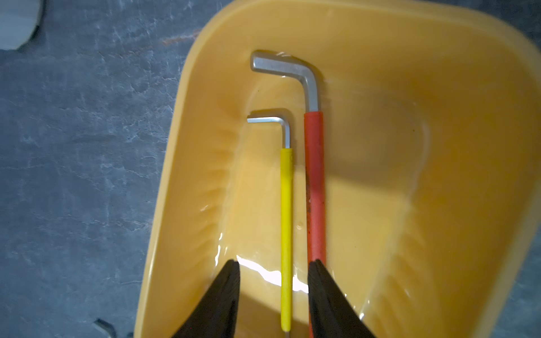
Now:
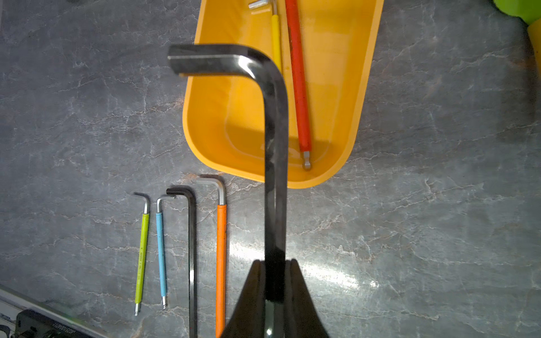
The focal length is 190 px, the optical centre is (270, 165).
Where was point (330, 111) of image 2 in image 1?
[361, 305]
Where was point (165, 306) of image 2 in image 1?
out of view
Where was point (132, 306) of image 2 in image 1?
out of view
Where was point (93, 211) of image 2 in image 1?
[51, 322]
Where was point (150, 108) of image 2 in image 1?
[115, 221]
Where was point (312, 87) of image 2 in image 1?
[337, 263]
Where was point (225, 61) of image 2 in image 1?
moved
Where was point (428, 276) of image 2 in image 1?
out of view
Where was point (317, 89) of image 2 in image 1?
[345, 268]
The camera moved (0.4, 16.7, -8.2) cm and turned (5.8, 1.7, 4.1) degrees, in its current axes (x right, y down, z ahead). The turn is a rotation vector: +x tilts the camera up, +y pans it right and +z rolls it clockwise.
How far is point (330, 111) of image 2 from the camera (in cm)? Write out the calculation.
Match in image 1: (361, 305)
Lens distortion: small, but non-square pixels can throw off triangulation
Estimated depth ~ 21.8 cm
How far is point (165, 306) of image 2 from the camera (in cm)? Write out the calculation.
Match in image 1: out of view, so can't triangulate
Estimated depth ~ 26.7 cm
